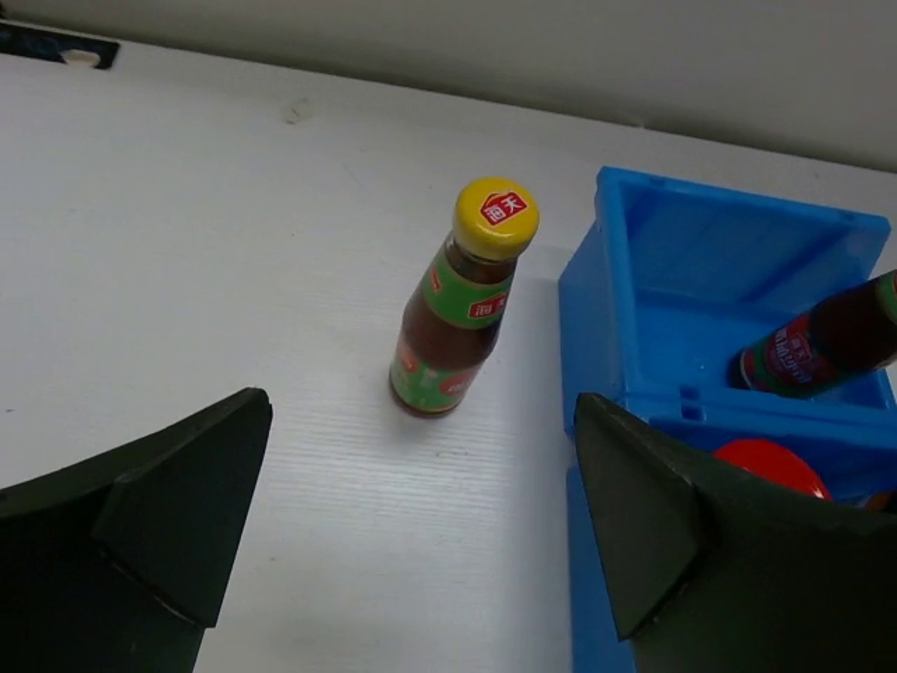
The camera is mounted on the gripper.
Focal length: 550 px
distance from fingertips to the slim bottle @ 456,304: 10.4 centimeters
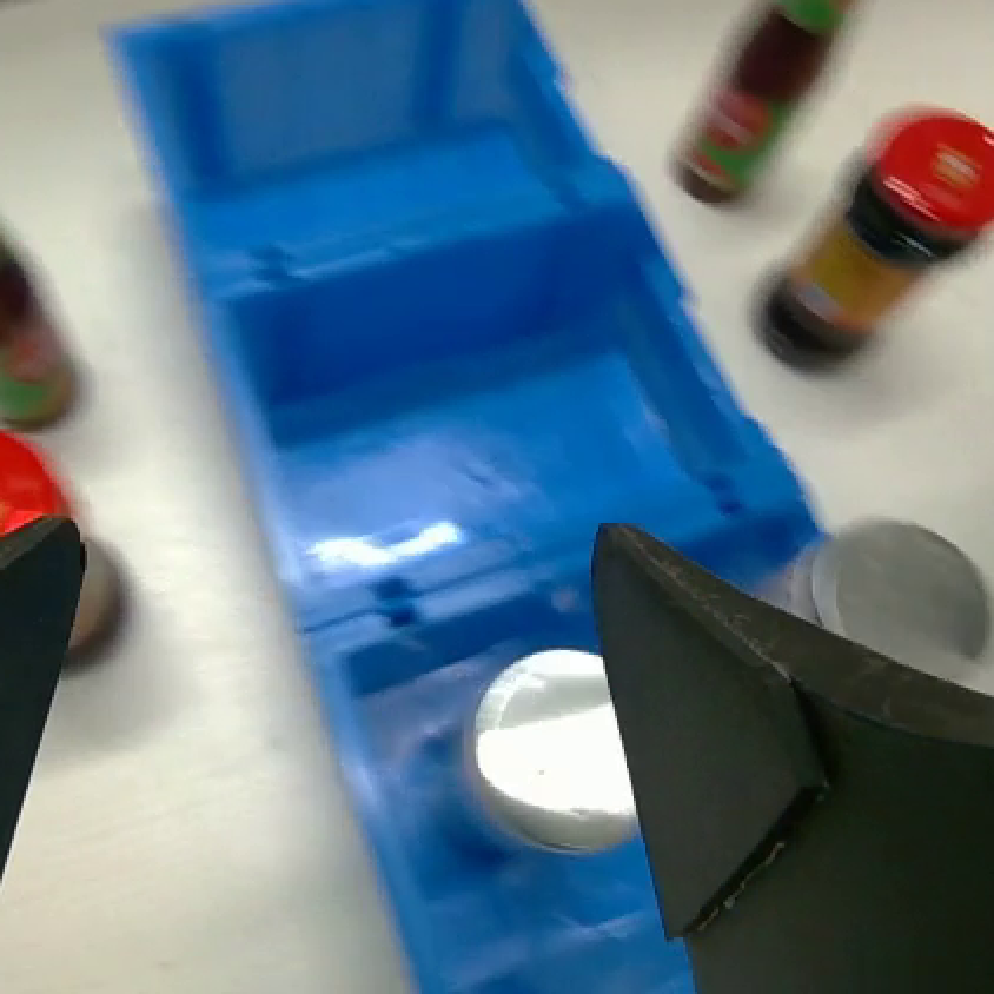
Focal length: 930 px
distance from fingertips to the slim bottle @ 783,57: 43.1 centimeters
